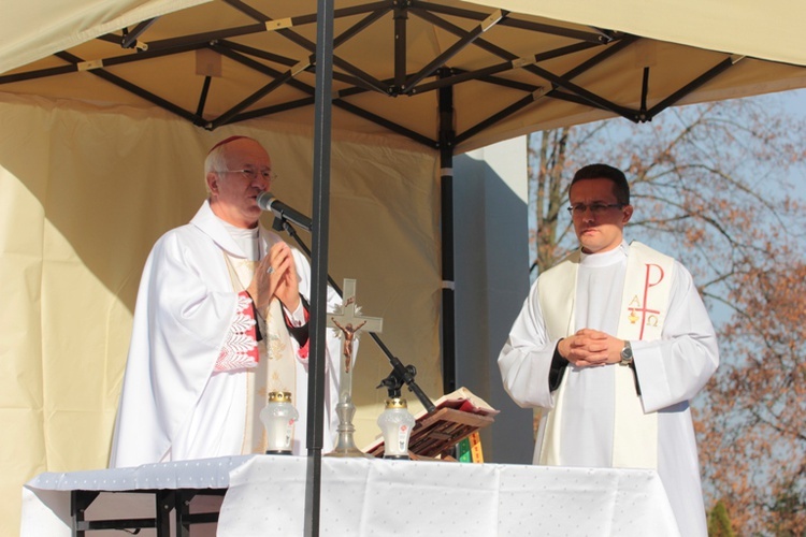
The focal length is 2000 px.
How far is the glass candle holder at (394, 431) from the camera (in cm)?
587.9
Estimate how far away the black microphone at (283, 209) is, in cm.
657.1
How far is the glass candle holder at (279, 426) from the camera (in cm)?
565.9
